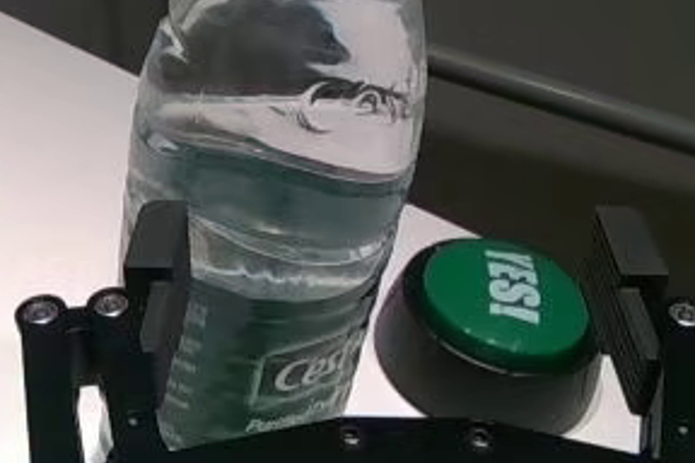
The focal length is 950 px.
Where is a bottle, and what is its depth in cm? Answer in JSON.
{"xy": [285, 78], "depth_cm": 17.4}
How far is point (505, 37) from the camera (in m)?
0.858
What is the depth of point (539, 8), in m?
0.835
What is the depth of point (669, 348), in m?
0.140
